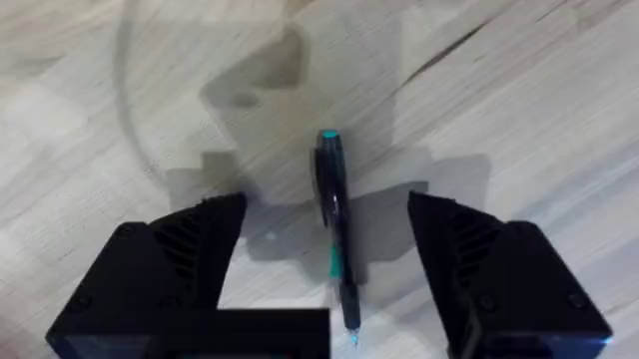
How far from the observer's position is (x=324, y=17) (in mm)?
180

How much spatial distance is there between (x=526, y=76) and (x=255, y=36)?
146mm

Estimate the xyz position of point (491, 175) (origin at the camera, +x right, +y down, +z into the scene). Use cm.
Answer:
(9.9, 0.0, 21.6)

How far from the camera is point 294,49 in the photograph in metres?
0.18

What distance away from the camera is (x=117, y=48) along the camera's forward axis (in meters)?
0.18

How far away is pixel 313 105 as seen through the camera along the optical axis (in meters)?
0.19

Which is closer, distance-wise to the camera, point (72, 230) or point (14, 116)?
point (14, 116)

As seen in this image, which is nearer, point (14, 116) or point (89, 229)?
point (14, 116)

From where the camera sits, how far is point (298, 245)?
220mm

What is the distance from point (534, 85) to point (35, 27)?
25.3 centimetres

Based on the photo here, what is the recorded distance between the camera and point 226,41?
17.9 centimetres

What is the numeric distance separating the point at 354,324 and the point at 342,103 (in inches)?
5.44

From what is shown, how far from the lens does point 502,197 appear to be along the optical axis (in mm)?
222

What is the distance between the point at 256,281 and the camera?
0.740 ft

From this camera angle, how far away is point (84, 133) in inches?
7.38

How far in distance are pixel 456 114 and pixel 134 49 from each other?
0.555 feet

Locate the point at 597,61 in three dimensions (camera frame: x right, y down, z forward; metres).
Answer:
(0.149, -0.062, 0.199)

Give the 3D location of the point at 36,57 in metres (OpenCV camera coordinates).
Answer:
(-0.137, -0.056, 0.174)

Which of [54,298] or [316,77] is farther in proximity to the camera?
[54,298]

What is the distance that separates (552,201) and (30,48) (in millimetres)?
295

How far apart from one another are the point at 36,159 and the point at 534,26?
0.879ft
